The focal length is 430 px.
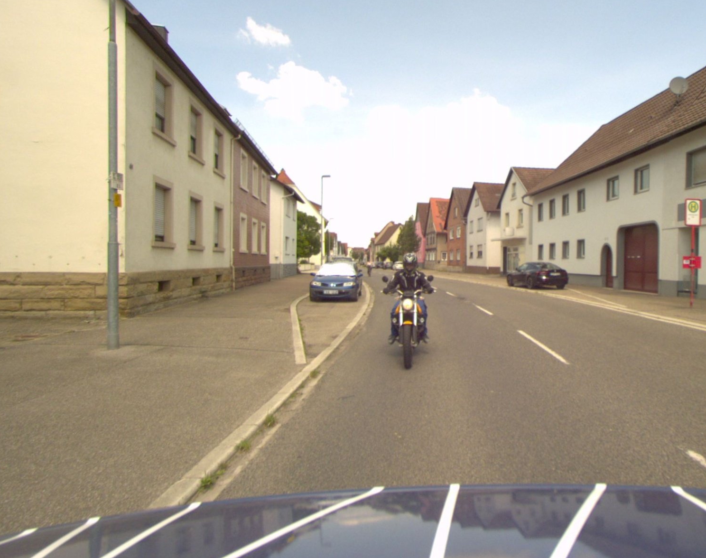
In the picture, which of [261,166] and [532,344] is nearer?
[532,344]

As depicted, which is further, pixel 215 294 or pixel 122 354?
pixel 215 294

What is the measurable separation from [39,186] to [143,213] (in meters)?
1.92

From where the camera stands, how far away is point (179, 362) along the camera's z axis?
7.48 m

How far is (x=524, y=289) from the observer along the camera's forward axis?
2074 cm

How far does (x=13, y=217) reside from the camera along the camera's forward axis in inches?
442

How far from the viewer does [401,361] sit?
736cm

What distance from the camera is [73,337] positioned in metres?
10.2

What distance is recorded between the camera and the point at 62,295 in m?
11.2

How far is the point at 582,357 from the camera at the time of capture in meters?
6.41

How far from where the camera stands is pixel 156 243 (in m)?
13.5

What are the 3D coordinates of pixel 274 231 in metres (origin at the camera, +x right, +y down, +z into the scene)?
(-5.13, -3.51, 34.04)

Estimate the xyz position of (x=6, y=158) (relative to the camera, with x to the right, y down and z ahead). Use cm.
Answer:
(-699, -257, 1115)

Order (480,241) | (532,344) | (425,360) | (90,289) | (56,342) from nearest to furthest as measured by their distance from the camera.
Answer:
(425,360)
(532,344)
(56,342)
(90,289)
(480,241)

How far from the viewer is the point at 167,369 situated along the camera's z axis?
7058mm

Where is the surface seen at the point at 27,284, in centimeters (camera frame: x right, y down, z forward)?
(-661, 9, 1118)

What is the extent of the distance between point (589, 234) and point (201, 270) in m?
18.0

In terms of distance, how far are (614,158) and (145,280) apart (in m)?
17.7

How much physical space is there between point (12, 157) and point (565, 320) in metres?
13.0

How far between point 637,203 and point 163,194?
685 inches

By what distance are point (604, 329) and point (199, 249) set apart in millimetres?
12948

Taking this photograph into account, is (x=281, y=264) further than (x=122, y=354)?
Yes

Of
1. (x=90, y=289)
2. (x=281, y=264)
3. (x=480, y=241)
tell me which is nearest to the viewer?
(x=90, y=289)
